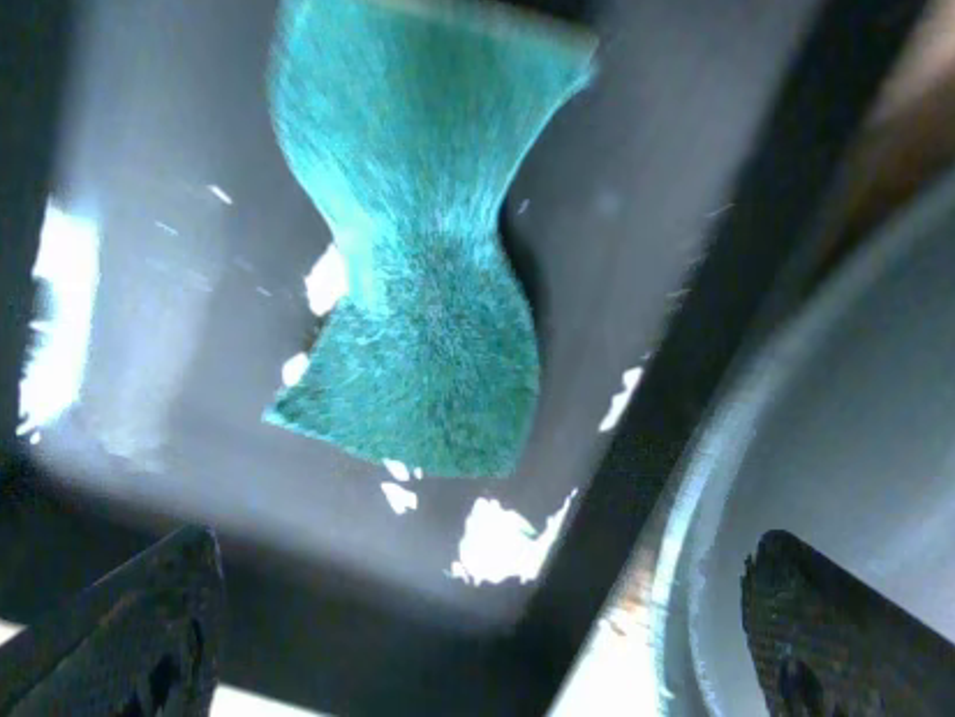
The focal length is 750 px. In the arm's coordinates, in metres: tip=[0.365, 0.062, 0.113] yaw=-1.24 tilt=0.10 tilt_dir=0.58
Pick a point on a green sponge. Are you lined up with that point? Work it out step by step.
Green sponge: at (422, 255)
Spot straight below the gripper: (490, 298)
Gap right in the picture ≈ -0.017 m
Gap up in the picture ≈ 0.011 m
Picture right, in the arm's axes = (cos(yaw), sin(yaw)) = (cos(-1.24), sin(-1.24)) = (0.325, -0.946)
Picture up, in the arm's axes = (-sin(yaw), cos(yaw)) = (0.946, 0.325)
Move = gap right × picture right + gap up × picture up = -0.017 × (0.325, -0.946) + 0.011 × (0.946, 0.325) = (0.005, 0.020) m
Goal = tip + move = (0.365, 0.062) + (0.005, 0.020) = (0.370, 0.082) m
Distance to move = √(0.005² + 0.020²) = 0.021 m
Lined up (within 0.02 m)? 0.021 ≥ 0.02, so no
